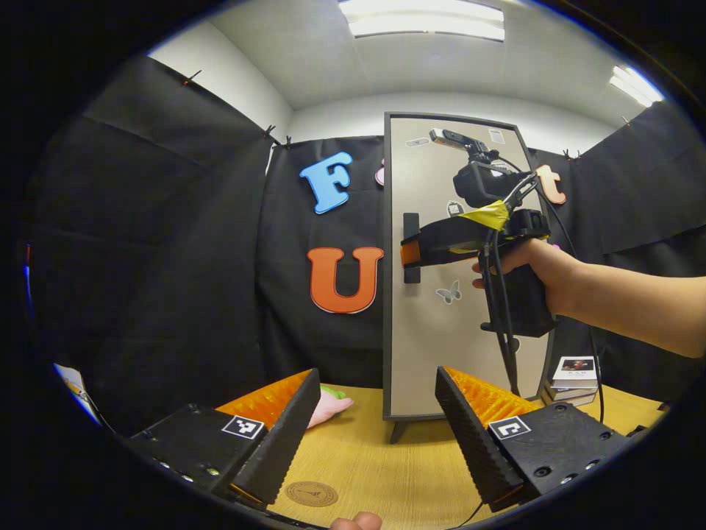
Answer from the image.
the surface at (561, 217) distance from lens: 80 cm
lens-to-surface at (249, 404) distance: 9 cm
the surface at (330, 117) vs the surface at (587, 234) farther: the surface at (330, 117)
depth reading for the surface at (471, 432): 7 cm
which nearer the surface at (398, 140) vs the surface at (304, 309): the surface at (398, 140)
